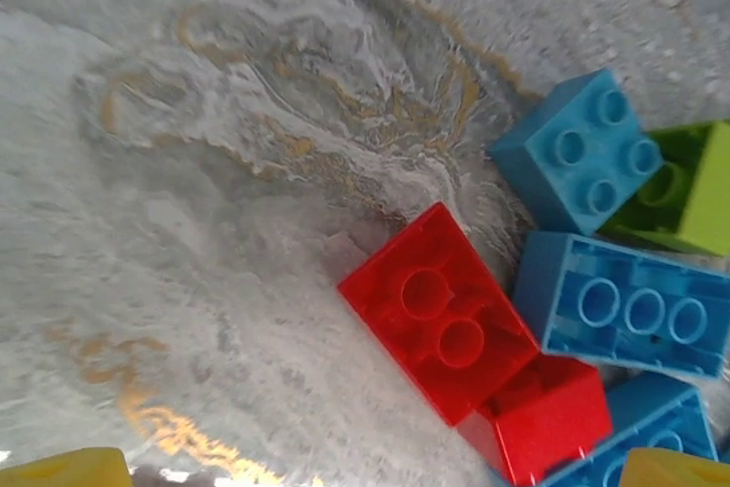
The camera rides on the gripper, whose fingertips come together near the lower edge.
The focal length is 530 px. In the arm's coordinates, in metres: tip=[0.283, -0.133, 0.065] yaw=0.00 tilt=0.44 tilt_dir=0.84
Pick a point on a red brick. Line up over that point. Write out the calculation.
Red brick: at (437, 309)
Spot straight below the gripper: (314, 385)
Error right in the picture ≈ 0.026 m
Error up in the picture ≈ 0.023 m
Picture right, in the arm's axes = (cos(yaw), sin(yaw)) = (cos(0.00), sin(0.00)) = (1.000, 0.000)
Picture up, in the arm's axes = (-sin(yaw), cos(yaw)) = (0.000, 1.000)
Move = error right × picture right + error up × picture up = 0.026 × (1.000, 0.000) + 0.023 × (0.000, 1.000) = (0.026, 0.023) m
Goal = tip + move = (0.283, -0.133) + (0.026, 0.023) = (0.309, -0.110) m
Distance to move = √(0.026² + 0.023²) = 0.035 m
Already lined up (within 0.02 m)? 0.035 ≥ 0.02, so no
